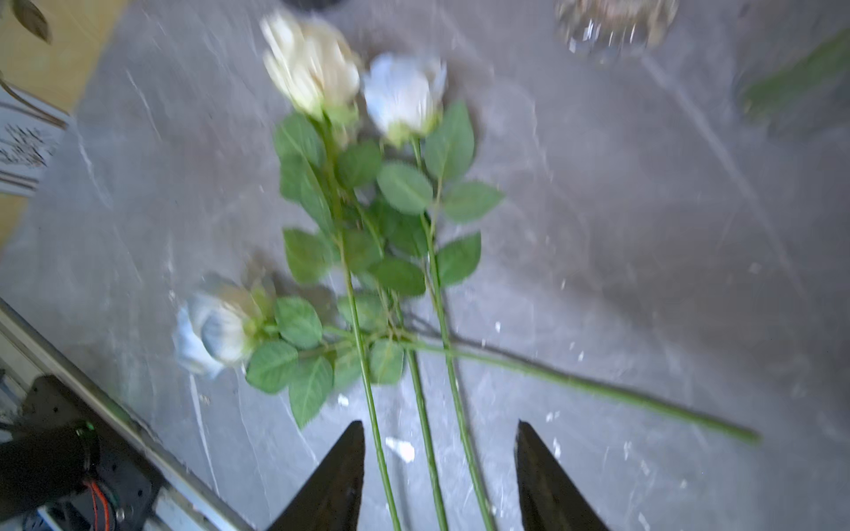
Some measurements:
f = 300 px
Operator: The green leaf @ (458,257) left of the gripper? Return a boolean.
Robot: false
Operator: If I wanted my jaws lined up with the bloom @ (403,82), how far would I slide sideways?
Robot: left: 25 mm
